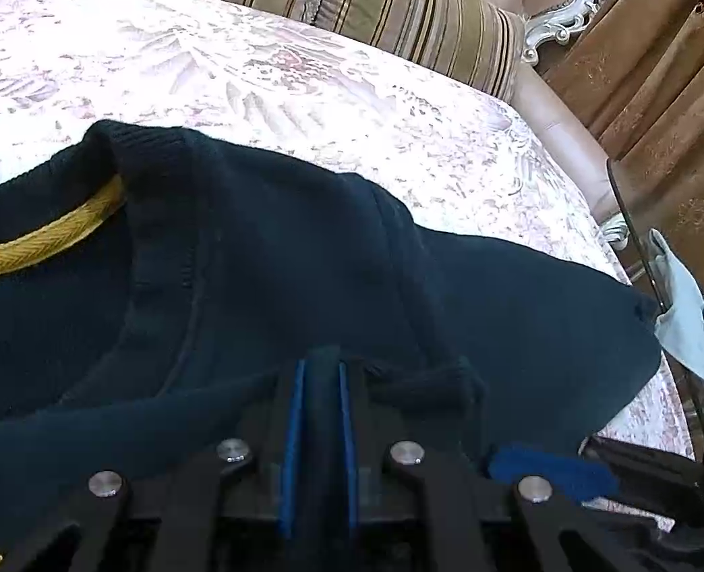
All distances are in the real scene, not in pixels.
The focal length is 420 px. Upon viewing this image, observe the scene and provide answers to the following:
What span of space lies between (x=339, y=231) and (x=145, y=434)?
8.8cm

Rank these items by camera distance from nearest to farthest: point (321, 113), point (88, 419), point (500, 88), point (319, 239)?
point (88, 419), point (319, 239), point (321, 113), point (500, 88)

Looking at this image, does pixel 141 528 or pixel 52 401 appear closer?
pixel 141 528

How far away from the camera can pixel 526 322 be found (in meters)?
0.214

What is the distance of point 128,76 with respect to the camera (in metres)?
0.155

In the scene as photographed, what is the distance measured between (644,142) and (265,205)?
1138 mm

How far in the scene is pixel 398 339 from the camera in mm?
144

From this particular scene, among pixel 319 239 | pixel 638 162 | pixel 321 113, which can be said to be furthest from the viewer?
pixel 638 162

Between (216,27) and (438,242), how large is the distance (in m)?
0.186

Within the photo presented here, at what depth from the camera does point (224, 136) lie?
171 mm

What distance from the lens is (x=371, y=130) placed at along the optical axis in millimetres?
242

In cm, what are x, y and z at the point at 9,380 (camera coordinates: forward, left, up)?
(7.9, 8.9, -2.6)

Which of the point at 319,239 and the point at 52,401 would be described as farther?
the point at 319,239

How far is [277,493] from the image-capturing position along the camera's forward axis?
0.068m

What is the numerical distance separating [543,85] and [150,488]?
3.727ft

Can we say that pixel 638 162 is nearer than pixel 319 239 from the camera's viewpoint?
No

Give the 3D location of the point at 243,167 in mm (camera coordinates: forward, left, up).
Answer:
(122, 33, 37)

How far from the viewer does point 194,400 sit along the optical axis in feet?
0.322

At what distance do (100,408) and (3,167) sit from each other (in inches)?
3.75

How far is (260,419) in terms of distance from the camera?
8.9 centimetres

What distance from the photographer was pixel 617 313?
0.297m

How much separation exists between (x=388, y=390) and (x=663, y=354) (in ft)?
1.427

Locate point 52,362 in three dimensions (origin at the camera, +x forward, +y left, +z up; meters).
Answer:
(0.088, 0.079, -0.021)
